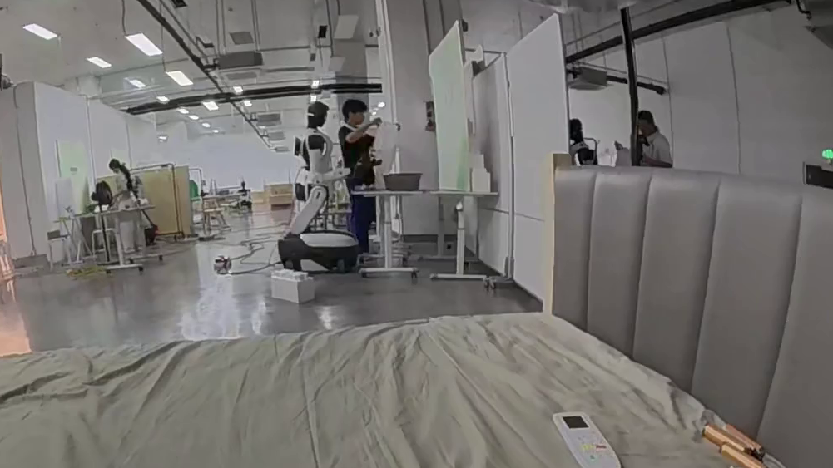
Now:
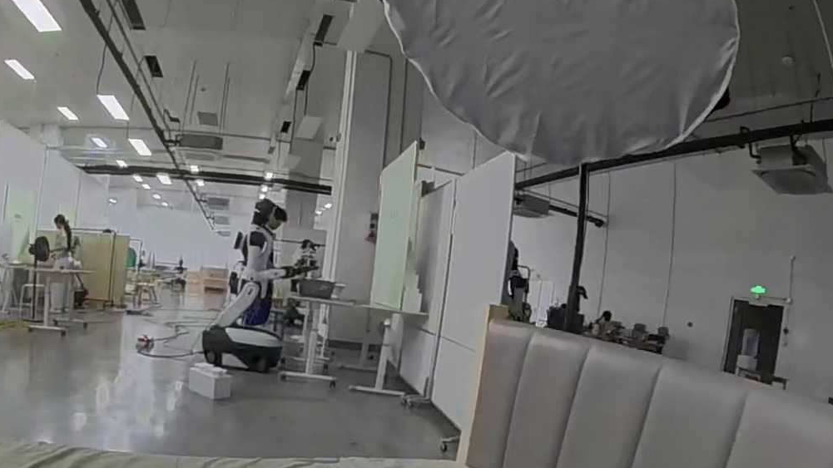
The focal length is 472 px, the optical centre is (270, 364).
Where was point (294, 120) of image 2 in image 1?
[329, 23]
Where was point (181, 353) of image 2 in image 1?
[260, 267]
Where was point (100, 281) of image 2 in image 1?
[167, 214]
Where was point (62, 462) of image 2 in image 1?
[167, 353]
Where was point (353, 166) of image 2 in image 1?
[398, 59]
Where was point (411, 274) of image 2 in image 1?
[476, 155]
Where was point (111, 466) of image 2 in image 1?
[213, 350]
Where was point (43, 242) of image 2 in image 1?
[104, 187]
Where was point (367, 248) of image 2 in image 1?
[428, 137]
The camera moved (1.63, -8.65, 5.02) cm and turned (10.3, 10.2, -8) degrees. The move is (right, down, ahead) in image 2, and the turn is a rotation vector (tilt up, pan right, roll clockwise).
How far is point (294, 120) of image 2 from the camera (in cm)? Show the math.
Match in image 1: (329, 23)
Lens distortion: too large to triangulate
Estimated depth ~ 674.0 cm
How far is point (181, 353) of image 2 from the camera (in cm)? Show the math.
Match in image 1: (260, 267)
Lens distortion: small
Corrected for the turn = (260, 267) rotated by (-10.3, -10.2, 8) degrees = (184, 346)
Parallax in y = 346 - 353 = -7 px, too small to triangulate
Estimated depth ~ 472.2 cm
